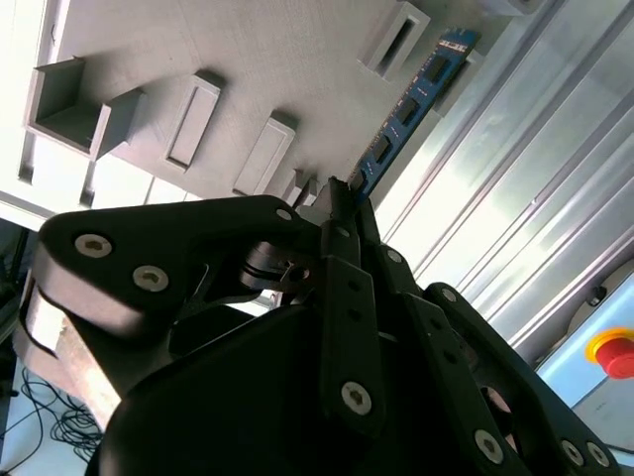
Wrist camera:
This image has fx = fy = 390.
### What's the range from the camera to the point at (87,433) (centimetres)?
The depth is 155.3 centimetres.

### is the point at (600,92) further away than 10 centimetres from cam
yes

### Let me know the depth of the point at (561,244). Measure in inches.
Estimated at 11.4 inches.

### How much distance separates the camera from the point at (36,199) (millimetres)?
Roughly 269 millimetres.

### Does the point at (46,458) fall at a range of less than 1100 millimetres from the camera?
no

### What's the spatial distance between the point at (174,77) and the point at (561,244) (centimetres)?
They're about 28.8 centimetres apart.

